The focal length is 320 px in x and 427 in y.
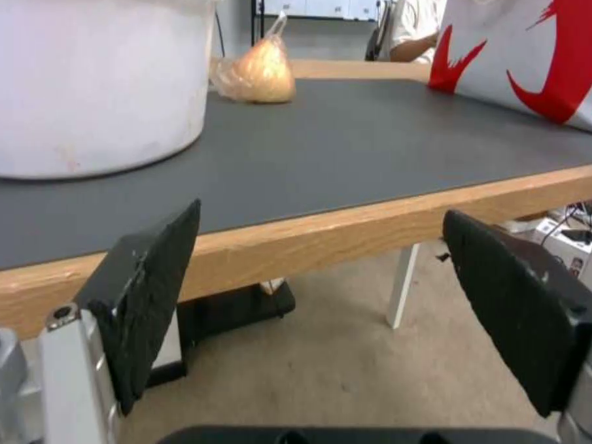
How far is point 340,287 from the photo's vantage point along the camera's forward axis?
4.751ft

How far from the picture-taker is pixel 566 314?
7.6cm

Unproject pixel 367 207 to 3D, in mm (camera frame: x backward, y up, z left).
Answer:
(-221, 8, -50)

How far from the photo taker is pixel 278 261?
0.644 feet

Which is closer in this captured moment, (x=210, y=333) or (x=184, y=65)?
(x=184, y=65)

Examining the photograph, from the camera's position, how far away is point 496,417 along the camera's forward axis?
3.275 ft

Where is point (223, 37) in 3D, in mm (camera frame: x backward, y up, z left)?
(-2770, 1215, 636)

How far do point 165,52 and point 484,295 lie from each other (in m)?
0.213

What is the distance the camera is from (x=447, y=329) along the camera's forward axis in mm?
1286

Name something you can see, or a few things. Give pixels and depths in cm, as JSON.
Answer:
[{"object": "bowl", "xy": [80, 82], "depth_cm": 18.5}]

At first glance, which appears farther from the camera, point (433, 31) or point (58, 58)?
point (433, 31)

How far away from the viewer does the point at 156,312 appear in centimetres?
9.5

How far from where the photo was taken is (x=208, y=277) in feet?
0.600

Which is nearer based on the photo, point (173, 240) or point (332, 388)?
point (173, 240)

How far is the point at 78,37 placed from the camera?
0.174 metres

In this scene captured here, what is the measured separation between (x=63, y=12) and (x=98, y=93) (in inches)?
1.43

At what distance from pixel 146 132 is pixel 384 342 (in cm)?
115.4

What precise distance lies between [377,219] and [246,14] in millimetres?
2929
